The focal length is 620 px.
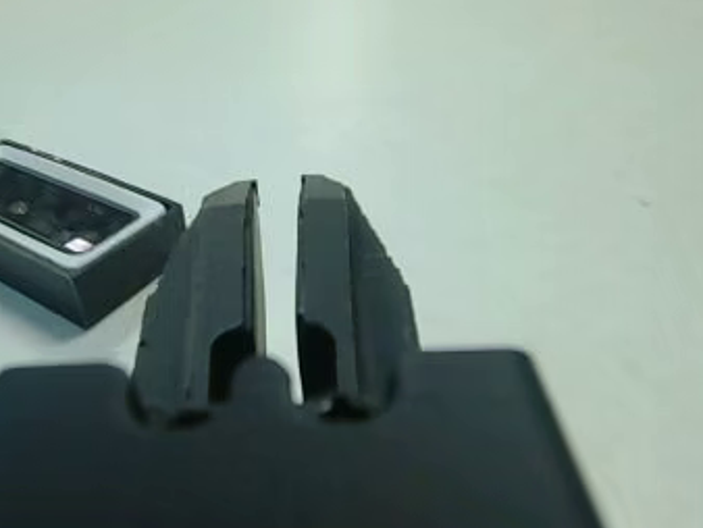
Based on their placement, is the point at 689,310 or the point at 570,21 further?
the point at 570,21

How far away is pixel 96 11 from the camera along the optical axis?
47.9cm

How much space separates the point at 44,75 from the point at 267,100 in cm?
15.7

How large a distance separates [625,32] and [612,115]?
0.131m

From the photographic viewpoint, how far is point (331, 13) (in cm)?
45.4

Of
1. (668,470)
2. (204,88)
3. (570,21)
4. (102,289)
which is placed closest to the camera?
(668,470)

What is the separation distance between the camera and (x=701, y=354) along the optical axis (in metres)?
0.184

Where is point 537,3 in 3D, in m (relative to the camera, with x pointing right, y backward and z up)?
(0.137, -0.462, 0.193)

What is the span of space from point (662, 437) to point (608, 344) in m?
0.032

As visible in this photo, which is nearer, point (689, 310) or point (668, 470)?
point (668, 470)

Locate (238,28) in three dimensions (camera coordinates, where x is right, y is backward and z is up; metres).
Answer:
(-0.083, -0.436, 0.173)

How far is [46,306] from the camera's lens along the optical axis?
0.195 m

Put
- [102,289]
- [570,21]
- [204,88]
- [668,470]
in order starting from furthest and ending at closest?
[570,21] > [204,88] > [102,289] > [668,470]

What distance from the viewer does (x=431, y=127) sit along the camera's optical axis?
30.1 centimetres

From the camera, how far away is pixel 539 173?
26.5 centimetres

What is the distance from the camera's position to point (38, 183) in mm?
219

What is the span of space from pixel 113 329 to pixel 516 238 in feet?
0.465

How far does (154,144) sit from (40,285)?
12.0 cm

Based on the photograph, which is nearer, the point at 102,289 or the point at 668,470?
the point at 668,470

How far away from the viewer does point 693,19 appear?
1.370 feet

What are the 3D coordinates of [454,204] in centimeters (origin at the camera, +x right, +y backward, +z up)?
(4.0, -24.5, 2.3)

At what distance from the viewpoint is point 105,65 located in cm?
37.9

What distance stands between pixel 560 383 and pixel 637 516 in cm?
3.8
